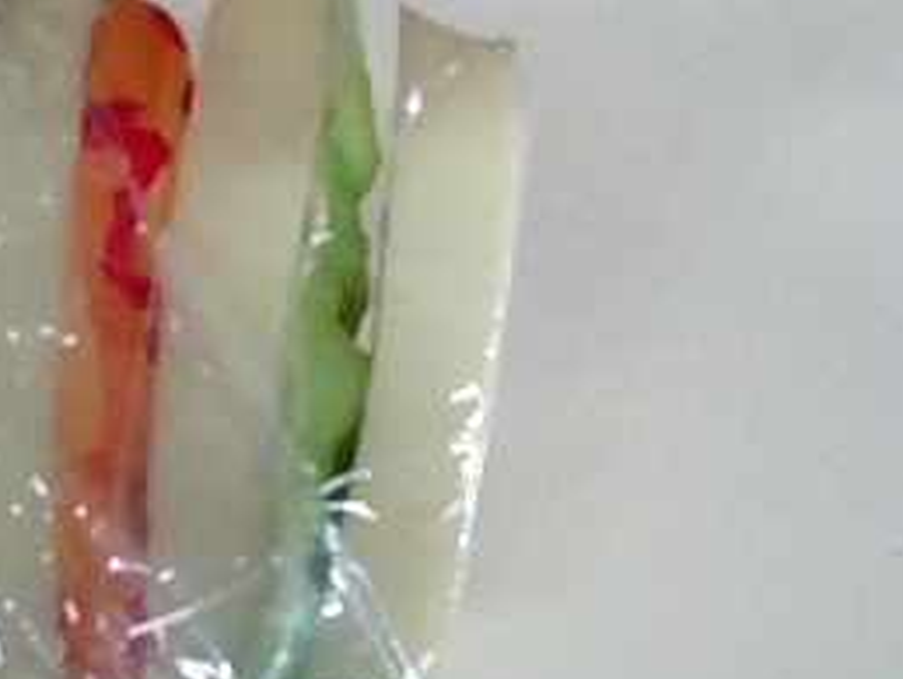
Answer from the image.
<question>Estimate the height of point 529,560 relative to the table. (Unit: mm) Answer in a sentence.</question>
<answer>Its height is 0 millimetres.</answer>
